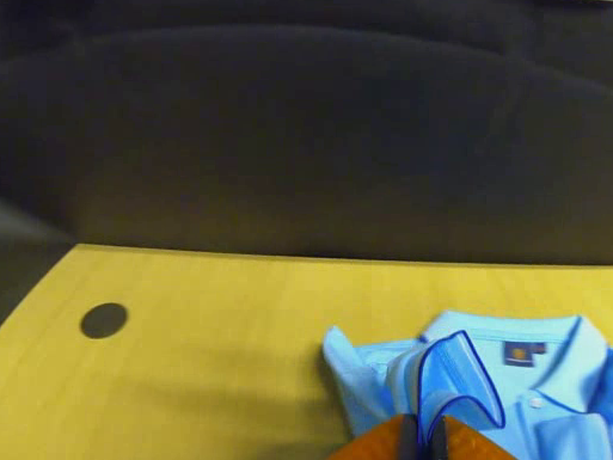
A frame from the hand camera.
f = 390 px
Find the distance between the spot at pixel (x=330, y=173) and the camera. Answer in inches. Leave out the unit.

12.7

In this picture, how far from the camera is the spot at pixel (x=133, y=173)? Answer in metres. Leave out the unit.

0.343

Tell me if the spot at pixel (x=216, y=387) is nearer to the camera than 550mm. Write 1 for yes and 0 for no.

1

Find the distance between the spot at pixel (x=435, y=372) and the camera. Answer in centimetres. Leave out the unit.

14.7

